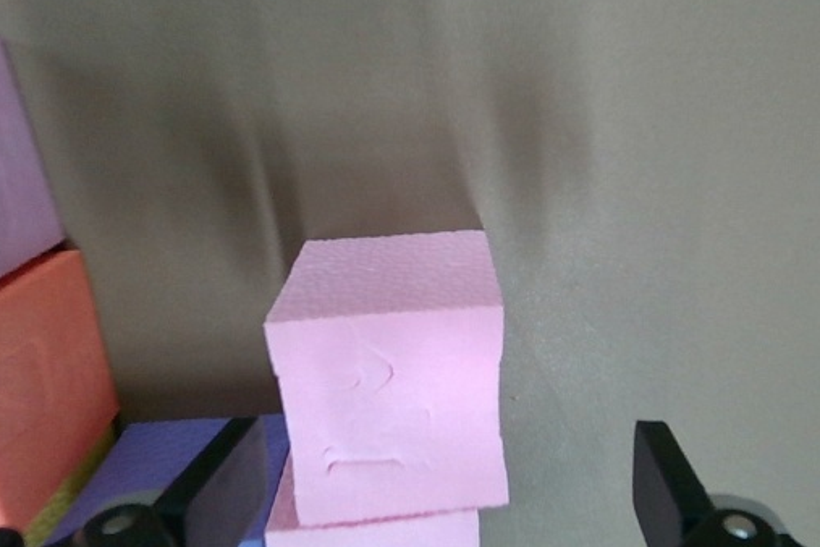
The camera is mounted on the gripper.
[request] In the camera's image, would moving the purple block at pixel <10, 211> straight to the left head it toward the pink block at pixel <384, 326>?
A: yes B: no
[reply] B
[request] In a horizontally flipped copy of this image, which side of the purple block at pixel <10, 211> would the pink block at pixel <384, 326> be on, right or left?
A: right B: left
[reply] B
